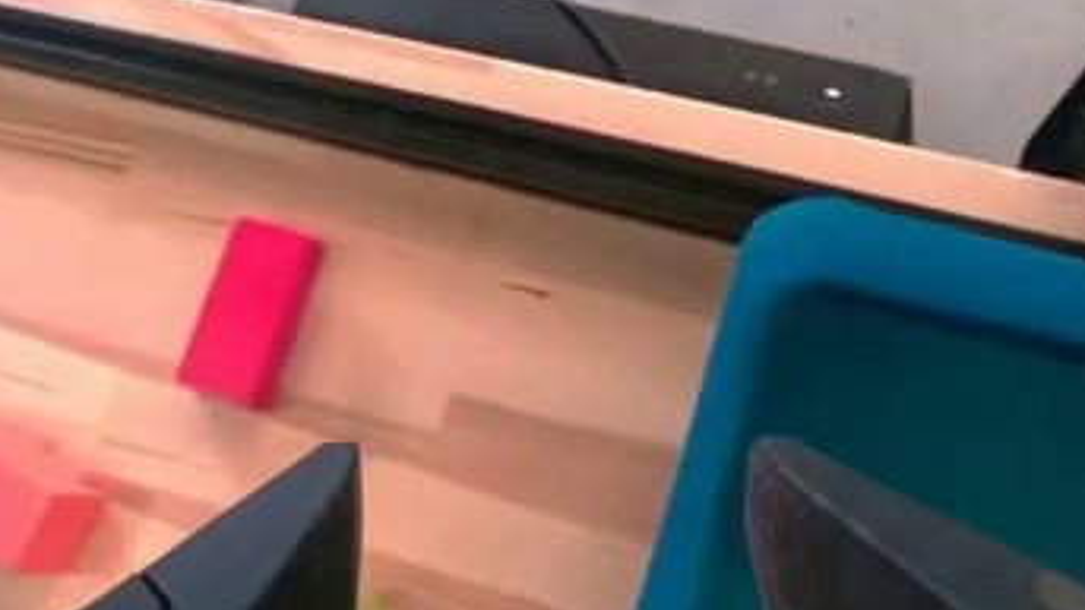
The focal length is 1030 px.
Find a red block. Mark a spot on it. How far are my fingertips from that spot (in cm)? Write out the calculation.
Where the fingertips would meet: pixel (567, 482), depth ≈ 10.9 cm
Red block: pixel (241, 339), depth ≈ 33.7 cm
Ahead = object depth − fingertip depth = 33.7 − 10.9 = 22.8 cm
Right of the fingertips ≈ -8.5 cm
Down from the fingertips ≈ -0.8 cm
Total distance = √(ahead² + right² + down²) = √(22.8² + (-8.5)² + (-0.8)²) = 24.3 cm
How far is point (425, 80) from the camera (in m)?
0.354
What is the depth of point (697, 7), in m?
1.278
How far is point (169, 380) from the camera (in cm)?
35.7
